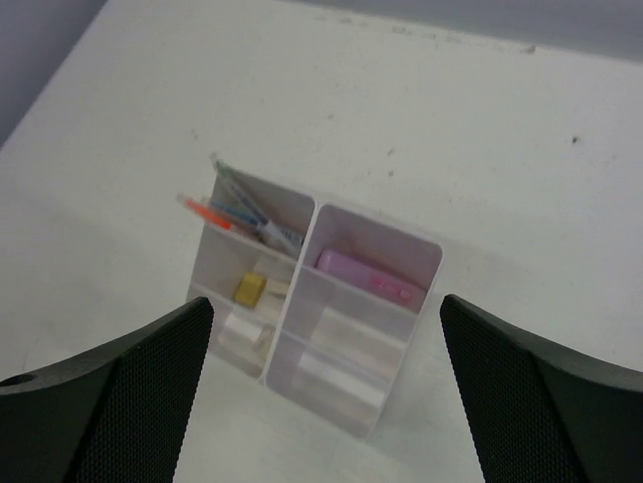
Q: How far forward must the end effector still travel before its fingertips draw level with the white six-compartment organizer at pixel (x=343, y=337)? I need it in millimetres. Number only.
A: 96
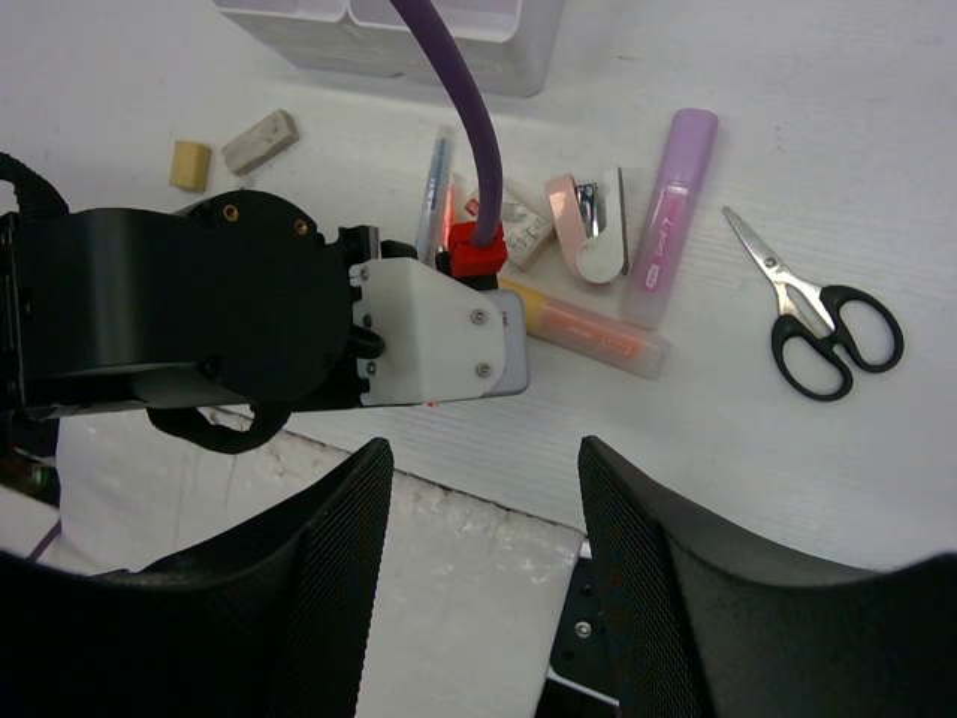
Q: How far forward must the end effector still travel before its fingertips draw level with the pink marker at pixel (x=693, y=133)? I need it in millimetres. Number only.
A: 209
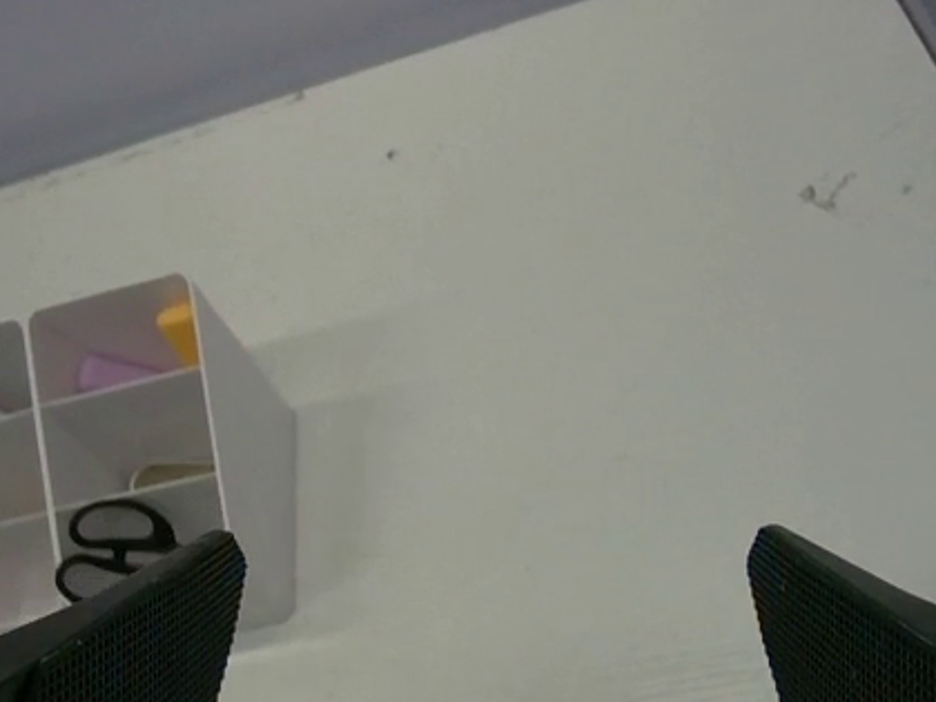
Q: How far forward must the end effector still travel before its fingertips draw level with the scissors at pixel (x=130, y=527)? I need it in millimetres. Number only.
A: 165
